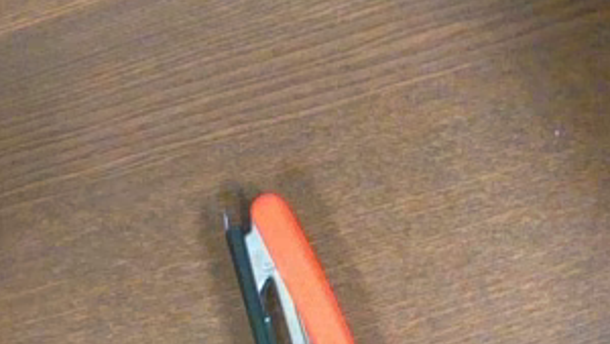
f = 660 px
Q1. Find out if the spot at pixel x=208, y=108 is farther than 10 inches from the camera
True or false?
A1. True

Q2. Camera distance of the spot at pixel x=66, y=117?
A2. 13.4 inches

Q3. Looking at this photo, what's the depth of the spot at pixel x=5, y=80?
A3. 13.9 inches

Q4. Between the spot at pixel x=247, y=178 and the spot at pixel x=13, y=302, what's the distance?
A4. 5.3 inches

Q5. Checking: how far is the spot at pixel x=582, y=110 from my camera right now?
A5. 12.2 inches

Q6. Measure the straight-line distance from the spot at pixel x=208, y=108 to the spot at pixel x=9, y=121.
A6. 4.5 inches

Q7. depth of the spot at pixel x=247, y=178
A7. 12.6 inches

